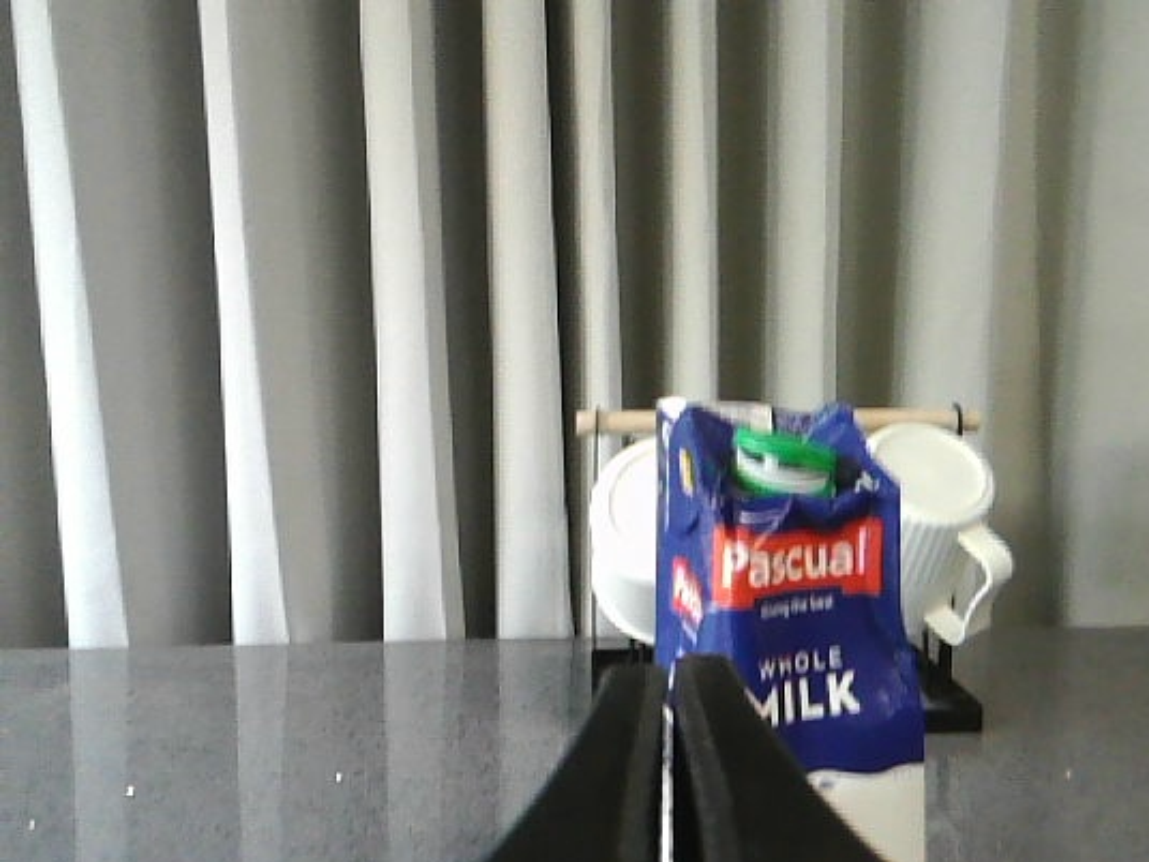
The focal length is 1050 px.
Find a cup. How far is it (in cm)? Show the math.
Position in the image: (946, 481)
Edge pixels: (924, 425), (967, 637)
Size in the image = √((967 − 924)² + (637 − 425)²) = 216 px
Actual size ≈ 11.9 cm
Distance = focal length × actual size ÷ size in the image = 1050 × 11.9 ÷ 216 = 57.8 cm
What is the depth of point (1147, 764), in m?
0.555
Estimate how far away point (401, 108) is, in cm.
71.7
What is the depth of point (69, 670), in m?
0.696
